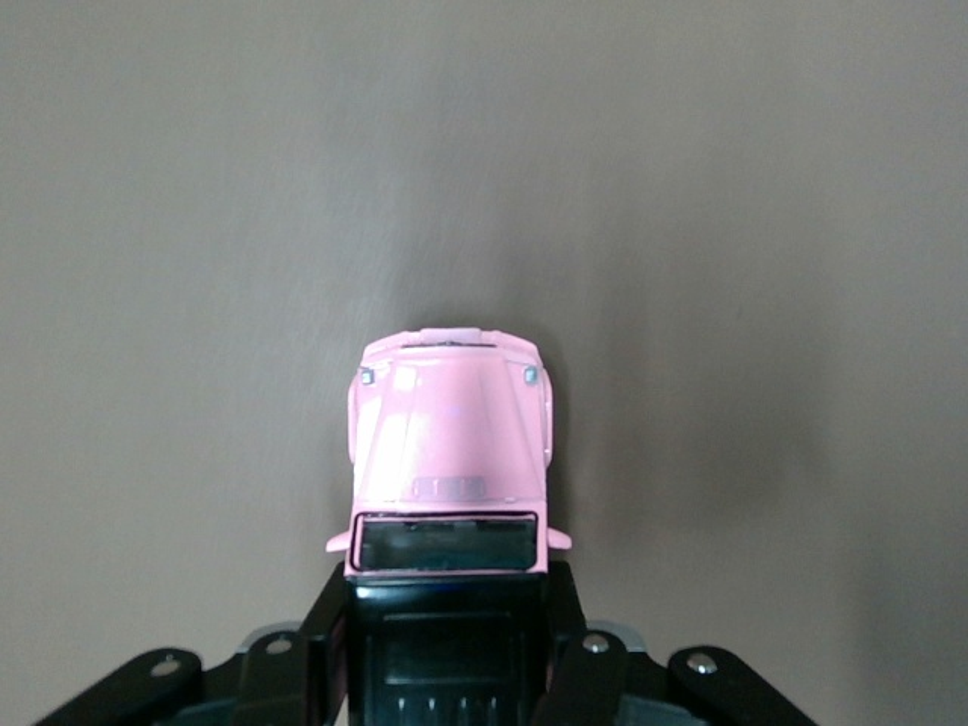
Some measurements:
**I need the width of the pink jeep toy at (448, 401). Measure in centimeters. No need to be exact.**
5

